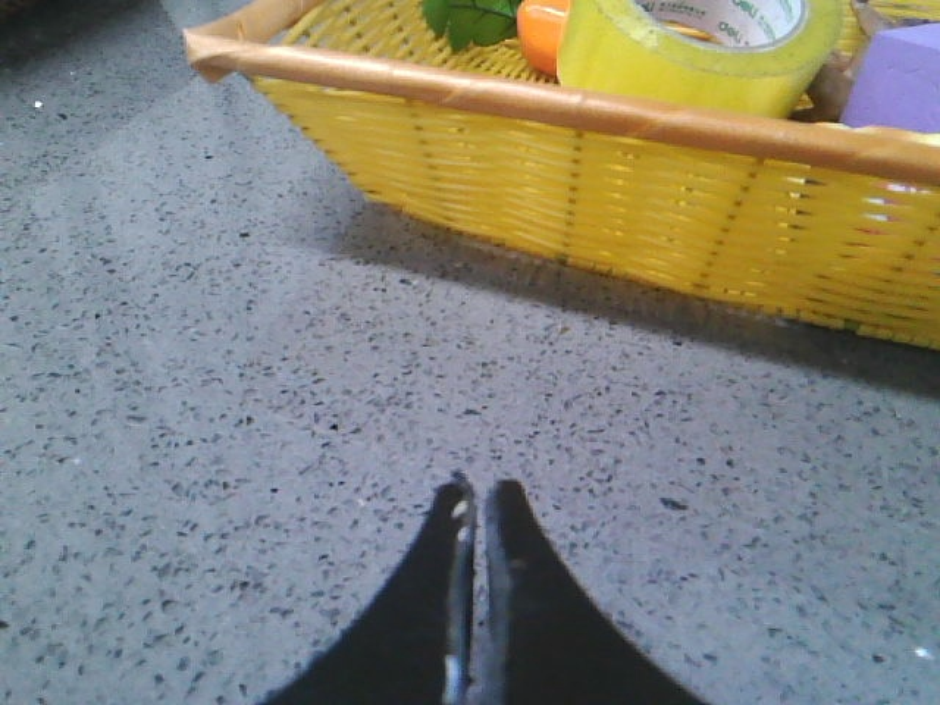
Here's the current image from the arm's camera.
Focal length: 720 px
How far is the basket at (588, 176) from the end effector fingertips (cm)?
11.4cm
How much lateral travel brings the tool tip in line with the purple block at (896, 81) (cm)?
right by 16.9cm
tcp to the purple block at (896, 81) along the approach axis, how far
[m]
0.203m
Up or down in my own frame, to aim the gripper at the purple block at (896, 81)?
up
